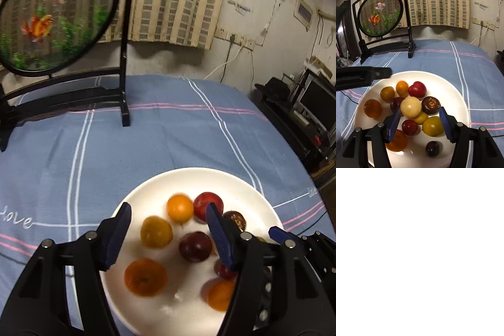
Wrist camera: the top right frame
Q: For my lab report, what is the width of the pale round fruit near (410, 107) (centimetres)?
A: Roughly 4.0 centimetres.
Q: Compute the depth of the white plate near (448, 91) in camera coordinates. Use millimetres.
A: Approximately 186 millimetres.
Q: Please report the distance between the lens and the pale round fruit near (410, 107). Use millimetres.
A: Maybe 142 millimetres.
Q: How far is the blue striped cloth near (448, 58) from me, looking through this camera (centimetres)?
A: I'd estimate 30.9 centimetres.
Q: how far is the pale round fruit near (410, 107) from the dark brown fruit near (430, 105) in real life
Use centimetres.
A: Looks like 4.4 centimetres.
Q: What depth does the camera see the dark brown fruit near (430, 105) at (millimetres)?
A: Roughly 164 millimetres.
